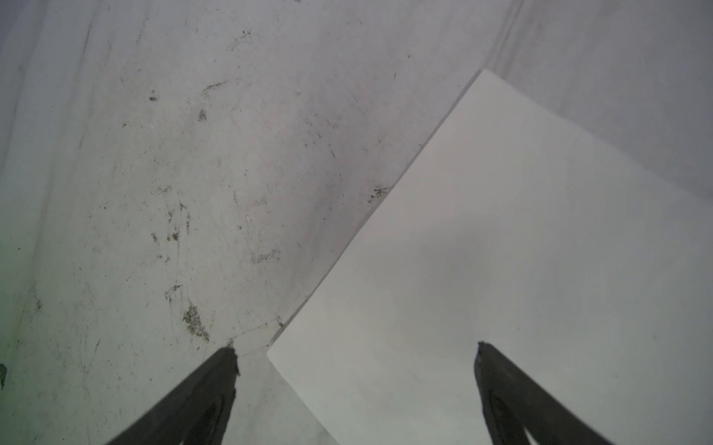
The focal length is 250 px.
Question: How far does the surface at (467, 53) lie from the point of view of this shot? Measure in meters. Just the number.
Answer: 0.135

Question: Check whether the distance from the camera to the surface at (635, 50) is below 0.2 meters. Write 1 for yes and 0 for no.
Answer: 1

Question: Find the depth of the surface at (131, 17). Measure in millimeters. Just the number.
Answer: 216

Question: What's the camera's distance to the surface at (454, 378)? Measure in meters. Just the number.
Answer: 0.128

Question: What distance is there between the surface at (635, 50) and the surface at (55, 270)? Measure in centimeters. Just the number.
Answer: 43.2

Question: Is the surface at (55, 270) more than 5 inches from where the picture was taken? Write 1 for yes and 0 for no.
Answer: 1

